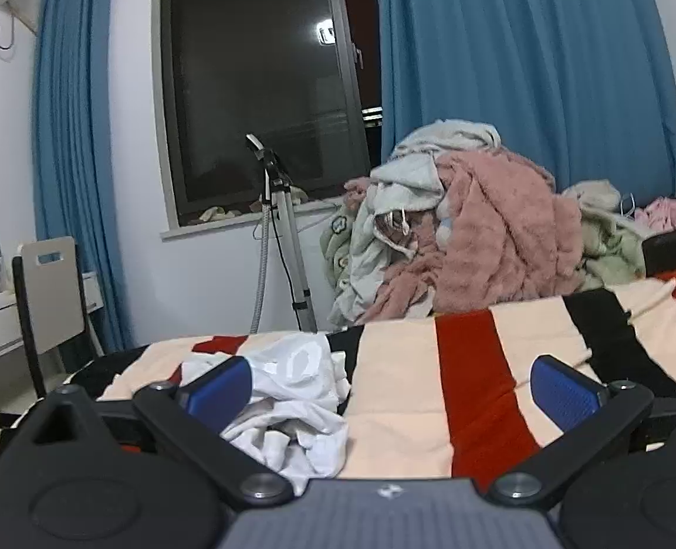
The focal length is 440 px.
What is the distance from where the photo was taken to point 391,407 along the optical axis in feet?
1.530

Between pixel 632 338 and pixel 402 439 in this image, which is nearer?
pixel 402 439

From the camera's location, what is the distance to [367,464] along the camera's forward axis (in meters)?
0.360

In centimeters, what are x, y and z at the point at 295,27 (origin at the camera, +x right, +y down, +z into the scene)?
(-22.2, -111.5, 175.5)

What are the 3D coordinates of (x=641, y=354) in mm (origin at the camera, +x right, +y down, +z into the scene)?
(377, 107, 447)

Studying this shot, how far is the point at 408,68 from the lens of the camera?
1586 mm

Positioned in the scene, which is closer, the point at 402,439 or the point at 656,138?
the point at 402,439

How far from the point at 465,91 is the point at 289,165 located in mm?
808

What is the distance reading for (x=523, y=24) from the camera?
1.505 m

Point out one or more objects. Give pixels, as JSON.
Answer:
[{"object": "dark window", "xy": [262, 92]}]

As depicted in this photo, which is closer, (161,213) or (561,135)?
(561,135)

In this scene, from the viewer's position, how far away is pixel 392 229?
1.244m

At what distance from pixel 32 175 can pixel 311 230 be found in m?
1.460

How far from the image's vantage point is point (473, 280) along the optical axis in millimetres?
1075

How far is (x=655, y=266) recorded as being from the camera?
98.1cm

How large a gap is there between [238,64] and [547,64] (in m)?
1.359

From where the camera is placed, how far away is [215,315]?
1.867 metres

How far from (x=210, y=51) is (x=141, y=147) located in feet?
1.788
